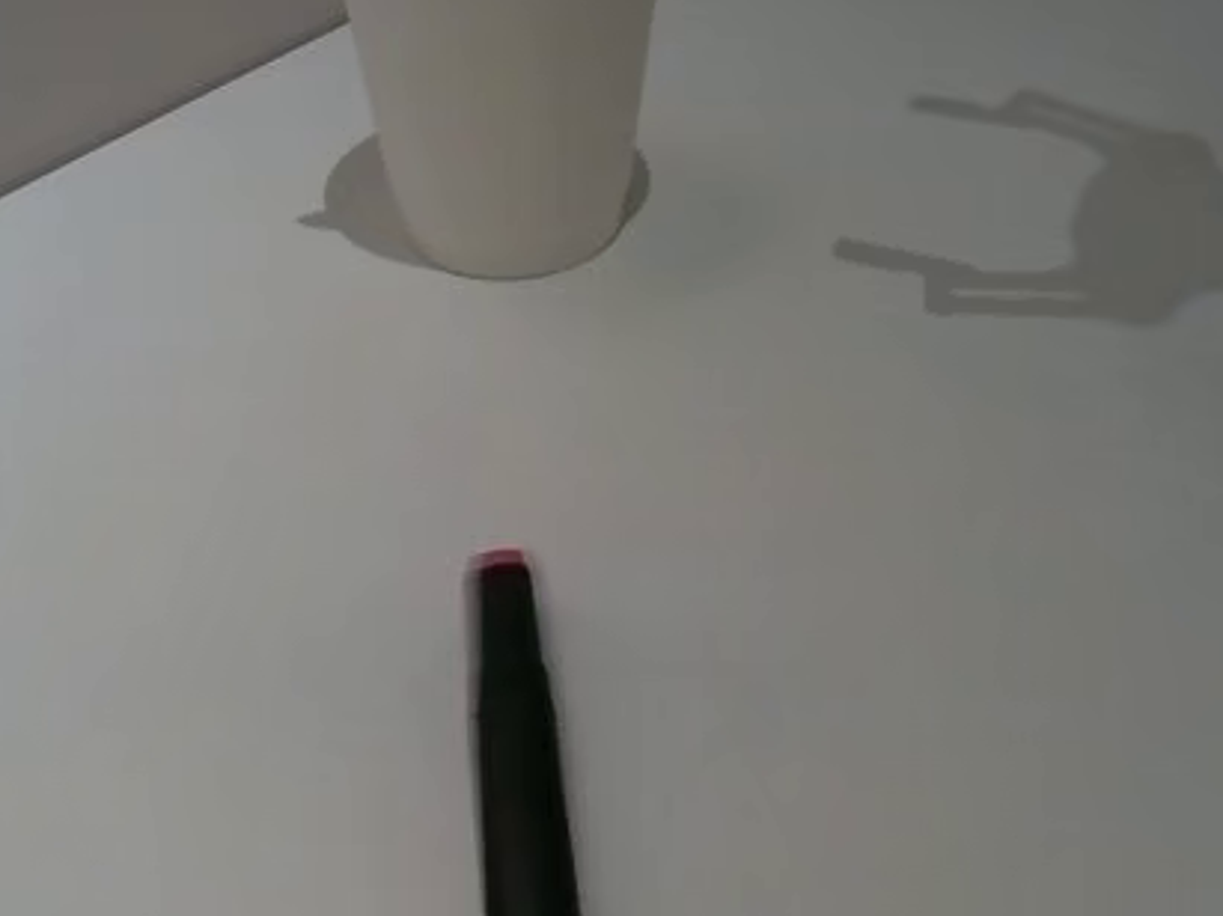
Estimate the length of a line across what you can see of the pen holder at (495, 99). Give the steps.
True size ≈ 6.7 cm
Opposite edges: (366, 96), (637, 114)
Size in the image = √((637 - 366)² + (114 - 96)²) = 272 px
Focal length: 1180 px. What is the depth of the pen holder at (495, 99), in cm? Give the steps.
Depth = focal length · true size / size in the image = 1180 · 6.7 / 272 = 29.1 cm
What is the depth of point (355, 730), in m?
0.227
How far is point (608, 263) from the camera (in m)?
0.319
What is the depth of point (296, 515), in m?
0.265
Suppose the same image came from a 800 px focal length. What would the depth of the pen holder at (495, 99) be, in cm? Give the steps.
Depth = focal length · true size / size in the image = 800 · 6.7 / 272 = 19.7 cm
